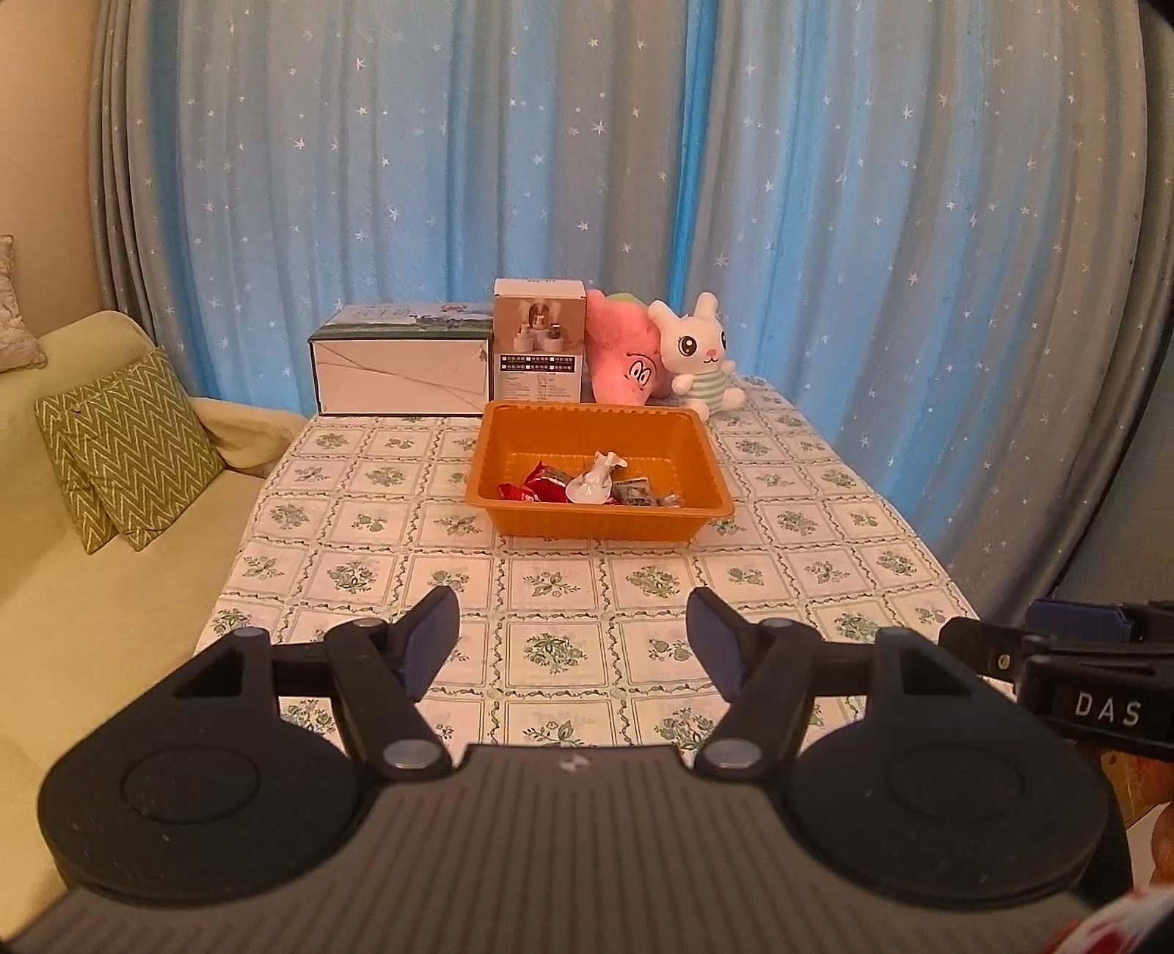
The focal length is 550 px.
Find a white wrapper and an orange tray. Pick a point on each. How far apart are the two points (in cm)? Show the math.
White wrapper: at (596, 481), depth: about 63.2 cm
Orange tray: at (507, 514), depth: about 56.0 cm
Offset across the image: about 10.0 cm
Depth offset = 63.2 - 56.0 = 7.2 cm
Straight-line distance = sqrt(offset across the image^2 + depth offset^2) = sqrt(10.0^2 + 7.2^2) = 12.3 cm
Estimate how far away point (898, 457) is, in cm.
107.3
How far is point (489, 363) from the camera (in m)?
0.782
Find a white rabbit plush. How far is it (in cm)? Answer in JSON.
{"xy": [698, 357], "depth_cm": 79.6}
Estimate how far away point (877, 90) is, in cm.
74.0
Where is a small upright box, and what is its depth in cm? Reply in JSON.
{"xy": [540, 342], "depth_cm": 79.4}
